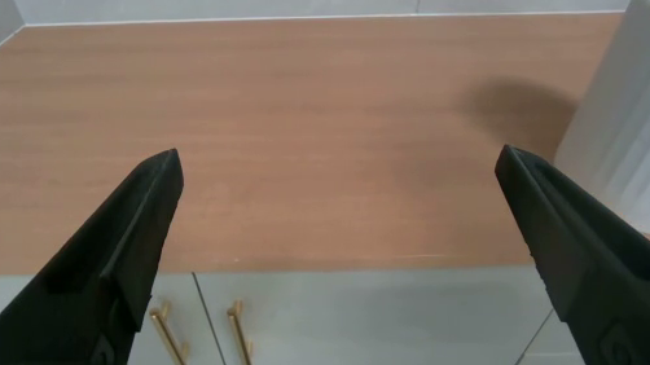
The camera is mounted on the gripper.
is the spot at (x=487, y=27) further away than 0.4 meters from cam Yes
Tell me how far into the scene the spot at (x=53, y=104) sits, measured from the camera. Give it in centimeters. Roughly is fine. 59 centimeters
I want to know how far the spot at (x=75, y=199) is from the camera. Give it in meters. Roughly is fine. 0.44 meters
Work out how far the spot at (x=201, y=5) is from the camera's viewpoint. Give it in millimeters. 812 millimeters
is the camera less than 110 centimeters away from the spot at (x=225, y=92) Yes
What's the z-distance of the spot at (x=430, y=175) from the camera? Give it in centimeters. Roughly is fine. 48 centimeters
